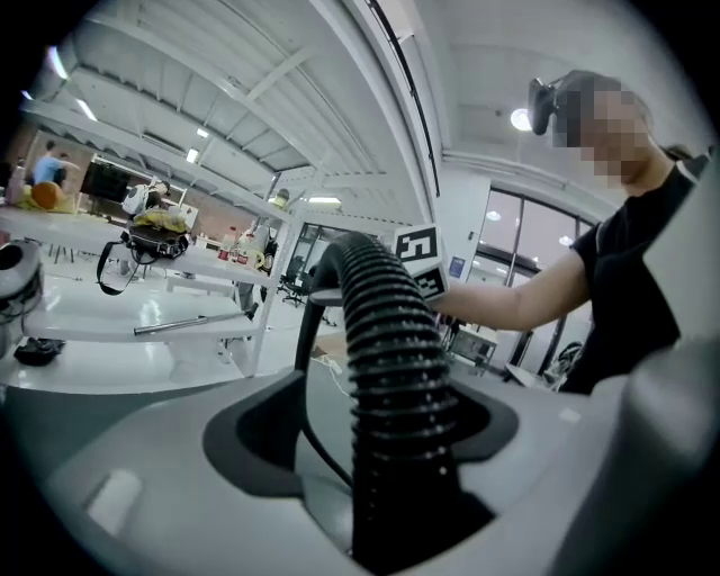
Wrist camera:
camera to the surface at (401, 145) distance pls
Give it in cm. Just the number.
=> 147.2
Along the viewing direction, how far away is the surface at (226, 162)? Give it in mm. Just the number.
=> 2985
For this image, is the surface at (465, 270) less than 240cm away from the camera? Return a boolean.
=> false
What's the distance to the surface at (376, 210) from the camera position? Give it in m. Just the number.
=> 3.989
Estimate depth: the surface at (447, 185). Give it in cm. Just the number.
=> 375.7
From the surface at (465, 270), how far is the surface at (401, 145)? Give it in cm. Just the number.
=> 295.2
